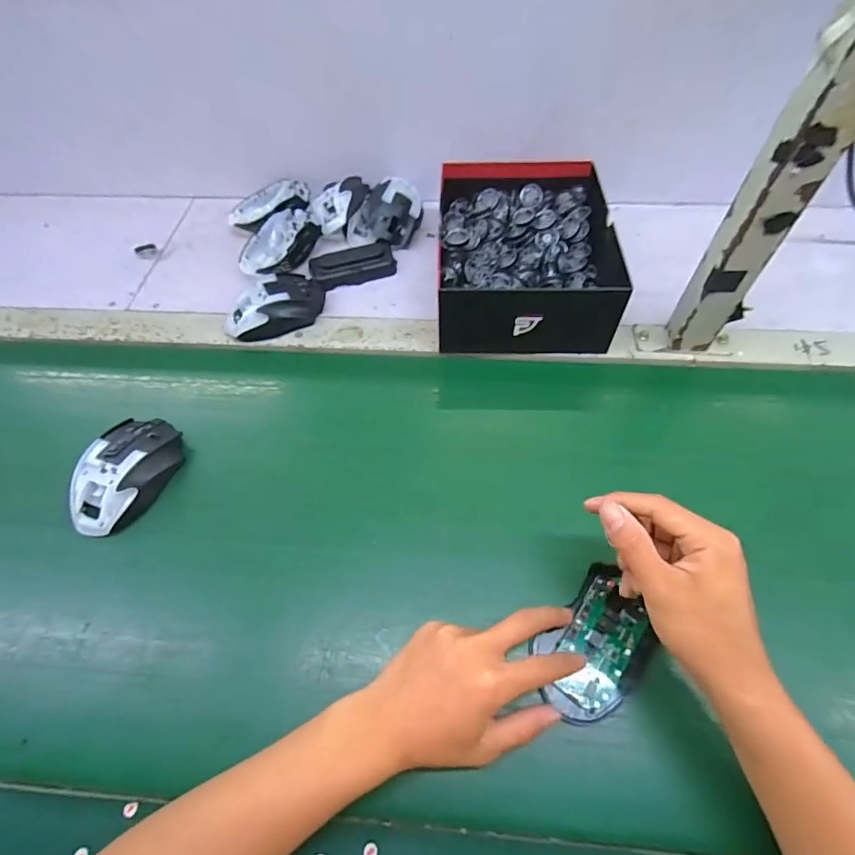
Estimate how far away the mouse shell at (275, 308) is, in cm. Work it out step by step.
Edges: (225, 328), (325, 292)
Real size ≈ 12.5 cm
Size in the image = √((325 − 225)² + (328 − 292)²) = 106 px
Focal length ≈ 470 px
Distance from the camera = focal length × real size ÷ size in the image = 470 × 12.5 ÷ 106 = 55.4 cm
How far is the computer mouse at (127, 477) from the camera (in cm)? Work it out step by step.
Edges: (163, 420), (78, 533)
Real size ≈ 13.1 cm
Size in the image = √((163 − 78)² + (533 − 420)²) = 141 px
Distance from the camera = focal length × real size ÷ size in the image = 470 × 13.1 ÷ 141 = 43.7 cm
